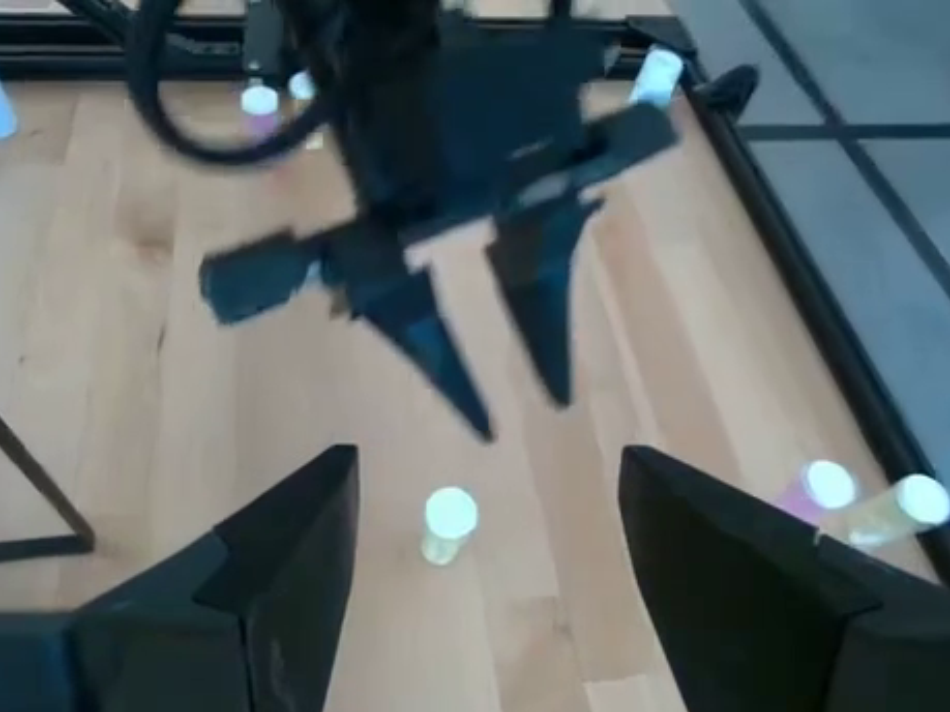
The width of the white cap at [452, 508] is 3 centimetres.
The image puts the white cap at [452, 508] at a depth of 35 centimetres.
